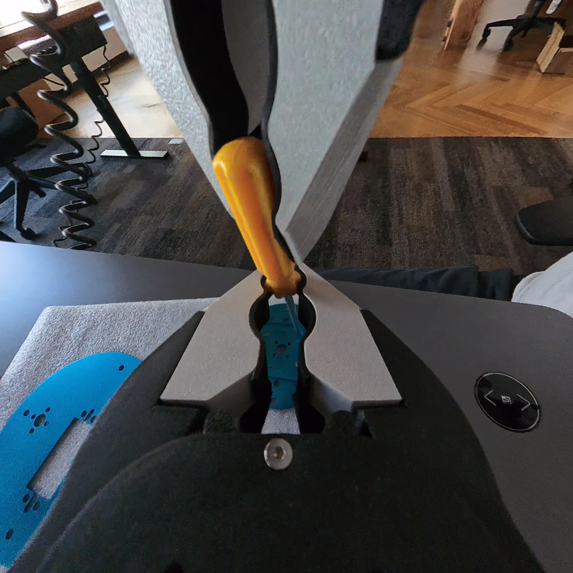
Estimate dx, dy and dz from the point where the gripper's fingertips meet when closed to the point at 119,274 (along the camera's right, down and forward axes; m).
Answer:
(-0.174, 0.002, 0.098)

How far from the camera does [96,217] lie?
4.849ft

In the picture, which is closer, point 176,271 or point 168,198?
point 176,271

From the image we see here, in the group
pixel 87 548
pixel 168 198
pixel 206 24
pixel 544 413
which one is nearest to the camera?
pixel 87 548

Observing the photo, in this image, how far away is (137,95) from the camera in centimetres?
256.9

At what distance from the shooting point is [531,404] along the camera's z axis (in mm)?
151

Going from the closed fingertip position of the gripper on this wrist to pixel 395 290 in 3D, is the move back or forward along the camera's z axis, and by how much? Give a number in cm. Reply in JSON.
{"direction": "forward", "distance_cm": 5.3}

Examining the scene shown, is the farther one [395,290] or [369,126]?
[395,290]

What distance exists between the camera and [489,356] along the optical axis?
16.9 centimetres

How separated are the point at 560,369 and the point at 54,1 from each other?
31.14 inches

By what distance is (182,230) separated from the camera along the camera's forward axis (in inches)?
52.47

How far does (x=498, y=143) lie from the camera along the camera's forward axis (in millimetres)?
1465

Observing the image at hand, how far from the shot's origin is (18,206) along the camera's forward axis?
1375 mm

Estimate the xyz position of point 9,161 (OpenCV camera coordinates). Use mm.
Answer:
(-1487, -675, 1293)

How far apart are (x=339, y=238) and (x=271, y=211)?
1162 millimetres

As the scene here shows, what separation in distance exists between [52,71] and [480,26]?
4.216m

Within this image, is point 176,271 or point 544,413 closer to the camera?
point 544,413

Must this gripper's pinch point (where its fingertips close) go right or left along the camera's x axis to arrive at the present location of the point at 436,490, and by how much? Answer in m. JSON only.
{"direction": "right", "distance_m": 0.029}

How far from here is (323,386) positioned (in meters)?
0.068

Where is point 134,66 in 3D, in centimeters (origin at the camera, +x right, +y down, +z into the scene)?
(-200.4, -289.6, 316.8)

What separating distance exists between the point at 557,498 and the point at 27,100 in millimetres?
3539

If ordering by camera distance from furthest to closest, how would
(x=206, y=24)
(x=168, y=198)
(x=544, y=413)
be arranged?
1. (x=168, y=198)
2. (x=544, y=413)
3. (x=206, y=24)

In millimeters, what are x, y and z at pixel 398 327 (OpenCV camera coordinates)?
(88, 32, 188)

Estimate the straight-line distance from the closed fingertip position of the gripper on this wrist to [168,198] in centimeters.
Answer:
163.3

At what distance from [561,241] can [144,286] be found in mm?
536

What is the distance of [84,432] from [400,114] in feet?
7.679

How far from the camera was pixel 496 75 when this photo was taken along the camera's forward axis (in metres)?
1.962
